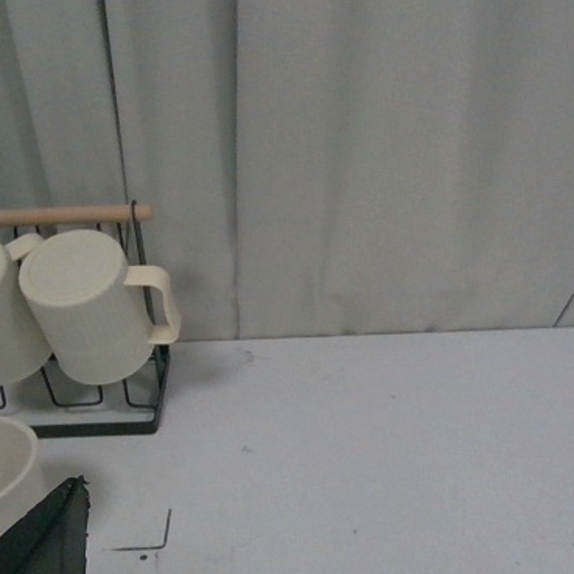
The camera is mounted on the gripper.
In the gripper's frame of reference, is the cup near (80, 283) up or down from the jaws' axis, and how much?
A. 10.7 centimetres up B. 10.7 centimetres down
B

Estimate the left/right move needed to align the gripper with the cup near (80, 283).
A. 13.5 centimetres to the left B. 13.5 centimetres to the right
A

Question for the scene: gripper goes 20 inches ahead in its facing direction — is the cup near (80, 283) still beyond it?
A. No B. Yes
A

